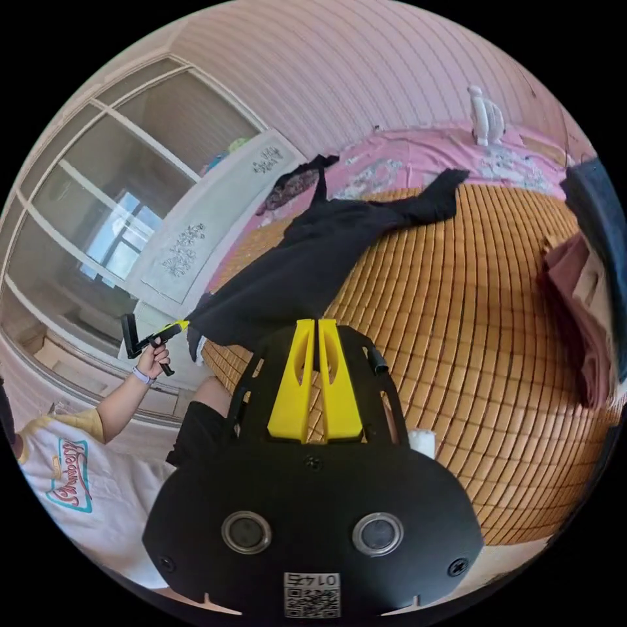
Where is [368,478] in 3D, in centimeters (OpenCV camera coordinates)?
(1.5, 4.5, 3.9)

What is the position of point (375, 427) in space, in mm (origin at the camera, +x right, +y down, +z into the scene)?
(22, 38, 58)

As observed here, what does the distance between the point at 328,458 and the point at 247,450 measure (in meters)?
0.025

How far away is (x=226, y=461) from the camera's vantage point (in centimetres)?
4.3

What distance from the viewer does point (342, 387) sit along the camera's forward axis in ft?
0.239

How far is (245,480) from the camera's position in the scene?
3.8 cm

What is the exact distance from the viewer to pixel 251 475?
40mm

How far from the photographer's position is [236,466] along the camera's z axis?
0.137 ft

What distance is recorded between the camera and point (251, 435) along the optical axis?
0.055 m

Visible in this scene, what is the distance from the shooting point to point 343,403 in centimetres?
6.7

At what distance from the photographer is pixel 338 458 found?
0.045m

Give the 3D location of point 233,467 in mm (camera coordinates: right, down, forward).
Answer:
(-24, 44, 41)

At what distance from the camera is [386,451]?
0.150ft
